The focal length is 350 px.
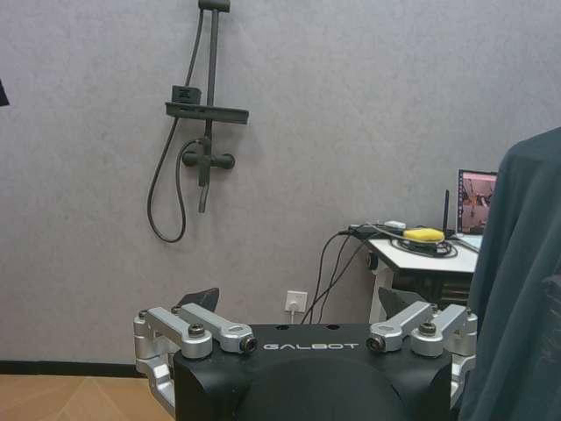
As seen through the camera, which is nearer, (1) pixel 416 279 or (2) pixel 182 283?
(1) pixel 416 279

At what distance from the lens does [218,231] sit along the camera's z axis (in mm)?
1365

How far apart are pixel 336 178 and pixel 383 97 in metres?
0.353

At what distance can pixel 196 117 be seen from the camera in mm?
1176

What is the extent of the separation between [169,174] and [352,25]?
87.1cm

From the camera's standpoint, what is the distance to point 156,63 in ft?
4.043

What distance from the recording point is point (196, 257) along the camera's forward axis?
1.377 m

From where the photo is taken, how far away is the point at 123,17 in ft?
3.925

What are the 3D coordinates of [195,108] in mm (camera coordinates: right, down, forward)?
(-286, -357, 1153)

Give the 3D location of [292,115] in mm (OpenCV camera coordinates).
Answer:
(40, -376, 1302)

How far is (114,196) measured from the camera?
4.293 feet

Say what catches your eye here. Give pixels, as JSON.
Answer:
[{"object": "garment", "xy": [521, 281]}]

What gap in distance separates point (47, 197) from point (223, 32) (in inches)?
35.25

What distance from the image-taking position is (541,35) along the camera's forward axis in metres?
1.311

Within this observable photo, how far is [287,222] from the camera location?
54.22 inches

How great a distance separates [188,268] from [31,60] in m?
0.927

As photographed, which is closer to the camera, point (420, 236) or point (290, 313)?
point (420, 236)
